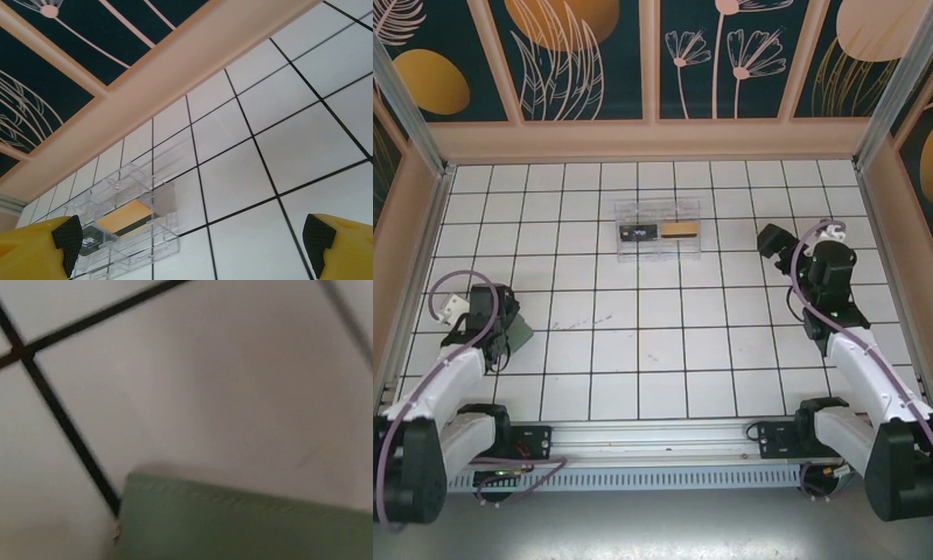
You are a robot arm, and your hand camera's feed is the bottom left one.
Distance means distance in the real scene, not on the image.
How far is point (x=321, y=312) to point (x=146, y=436)?
7.6 cm
Estimate how far from the lens point (x=223, y=372) is.
14.2 cm
Is the separation between point (x=321, y=312) and the camera under 20 cm?
yes
From this vantage point, how far off is point (x=364, y=410)?
15.2 cm
Let me check the distance from point (x=138, y=353) to point (x=310, y=453).
6.3 cm
